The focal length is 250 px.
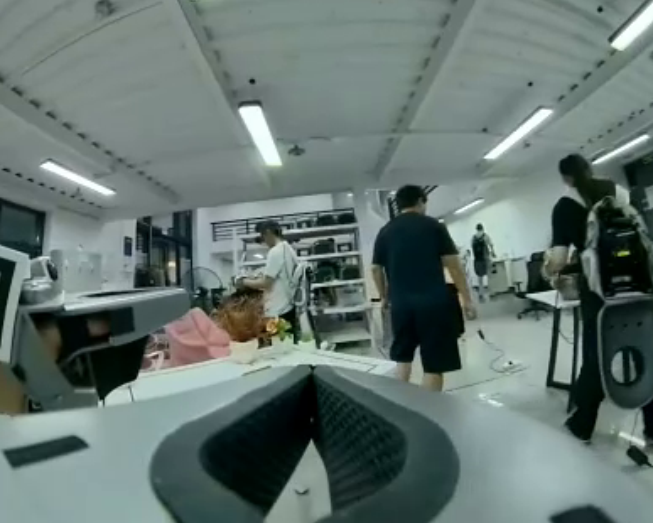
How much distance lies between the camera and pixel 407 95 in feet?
7.68

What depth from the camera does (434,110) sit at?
2595 mm

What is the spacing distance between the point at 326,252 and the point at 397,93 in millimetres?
2442

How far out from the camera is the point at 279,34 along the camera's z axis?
1.48 metres

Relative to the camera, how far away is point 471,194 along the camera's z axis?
14.471 ft

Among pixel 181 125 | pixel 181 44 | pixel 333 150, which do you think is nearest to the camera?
pixel 181 44

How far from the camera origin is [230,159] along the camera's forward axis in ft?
10.77

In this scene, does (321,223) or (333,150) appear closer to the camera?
(333,150)

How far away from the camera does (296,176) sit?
4.18 meters

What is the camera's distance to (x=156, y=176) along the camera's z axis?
335.5 cm

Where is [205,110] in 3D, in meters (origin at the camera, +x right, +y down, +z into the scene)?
(-1.250, -1.544, 2.202)

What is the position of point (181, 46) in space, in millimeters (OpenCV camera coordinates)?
(-1102, -1624, 1384)

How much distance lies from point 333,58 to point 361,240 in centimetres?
278.8

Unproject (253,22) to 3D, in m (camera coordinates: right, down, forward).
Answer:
(-0.511, -1.700, 1.339)

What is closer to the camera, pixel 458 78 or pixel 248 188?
pixel 458 78

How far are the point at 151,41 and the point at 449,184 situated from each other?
4817 millimetres

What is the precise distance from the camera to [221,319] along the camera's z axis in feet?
2.95

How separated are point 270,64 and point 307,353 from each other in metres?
2.22

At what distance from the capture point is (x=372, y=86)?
219.2 centimetres

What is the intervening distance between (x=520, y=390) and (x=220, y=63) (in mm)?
3633

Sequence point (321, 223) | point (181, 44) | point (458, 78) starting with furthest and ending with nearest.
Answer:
point (321, 223)
point (458, 78)
point (181, 44)

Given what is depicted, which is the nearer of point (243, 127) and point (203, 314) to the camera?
point (243, 127)

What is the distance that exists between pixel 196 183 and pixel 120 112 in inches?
78.28
